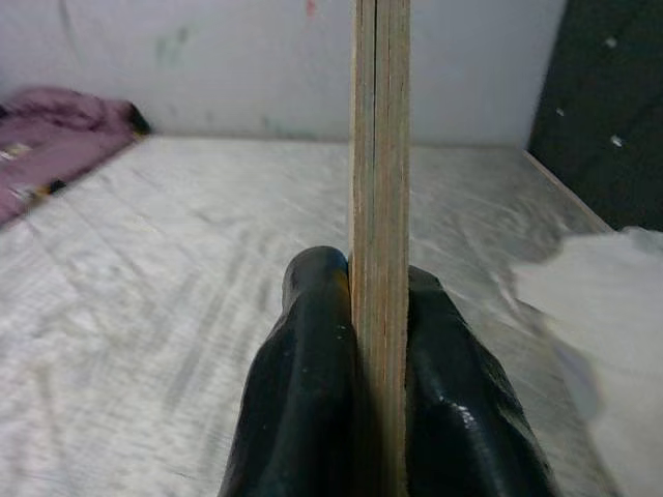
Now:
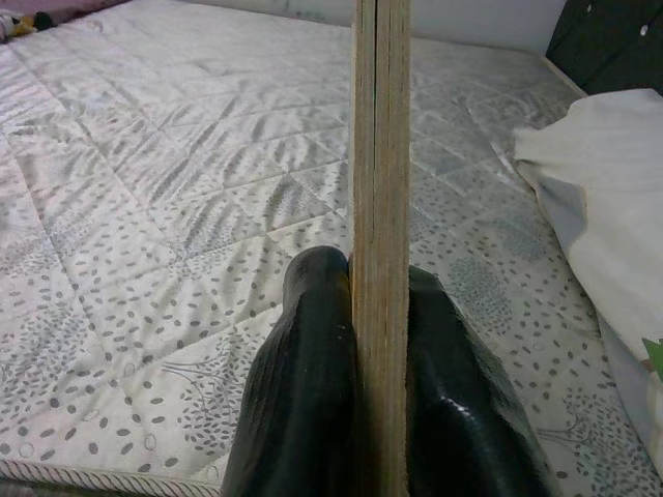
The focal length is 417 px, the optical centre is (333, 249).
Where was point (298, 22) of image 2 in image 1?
[291, 144]
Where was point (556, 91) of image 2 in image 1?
[544, 192]
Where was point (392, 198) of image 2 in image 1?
moved
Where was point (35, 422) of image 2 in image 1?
out of view
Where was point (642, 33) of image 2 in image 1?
[616, 143]
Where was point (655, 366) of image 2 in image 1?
out of view
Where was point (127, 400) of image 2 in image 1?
out of view
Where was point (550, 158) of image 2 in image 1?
[553, 310]
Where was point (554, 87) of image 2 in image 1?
[542, 188]
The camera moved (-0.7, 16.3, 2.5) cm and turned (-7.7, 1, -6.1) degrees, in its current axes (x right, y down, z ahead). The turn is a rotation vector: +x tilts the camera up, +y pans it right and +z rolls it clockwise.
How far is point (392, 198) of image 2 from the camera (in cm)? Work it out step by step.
Match in image 1: it moved, so can't triangulate
Depth by eye ~ 6.6 cm
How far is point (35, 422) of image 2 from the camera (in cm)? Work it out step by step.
Match in image 1: out of view, so can't triangulate
Depth by eye ~ 28.9 cm
